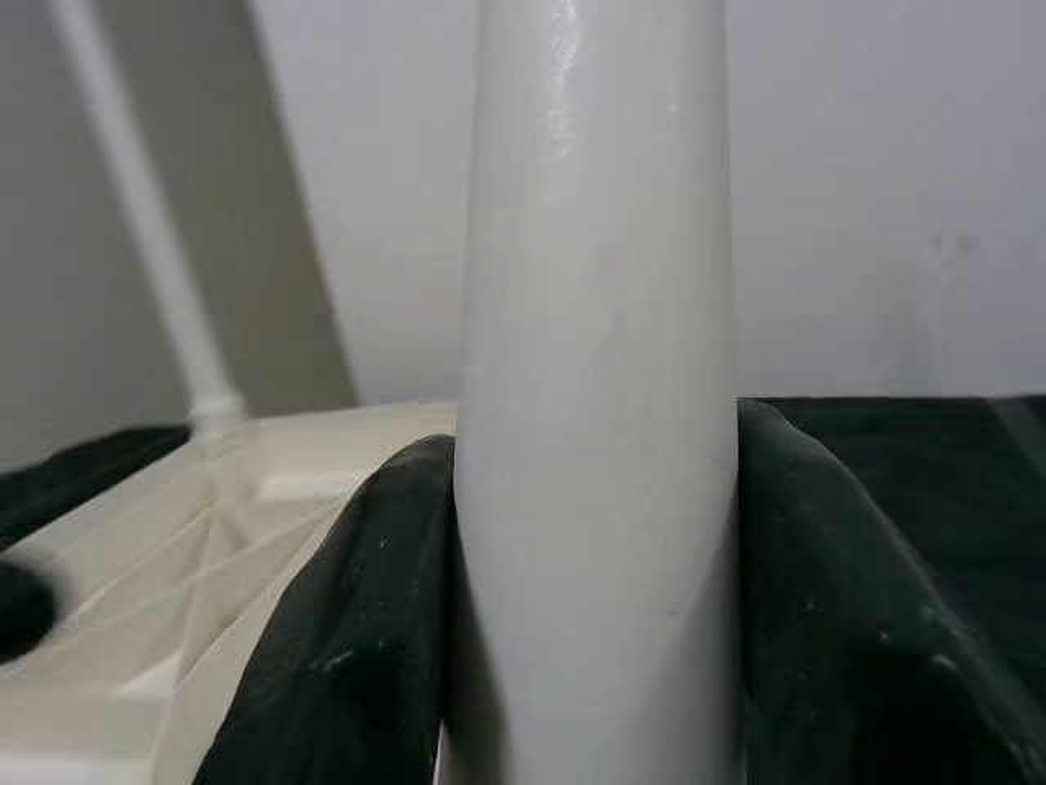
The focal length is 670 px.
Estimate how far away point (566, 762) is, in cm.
6.7
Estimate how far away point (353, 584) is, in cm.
6.1
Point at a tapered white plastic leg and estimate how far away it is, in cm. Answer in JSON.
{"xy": [597, 426], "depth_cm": 6.9}
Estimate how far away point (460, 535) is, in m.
0.074
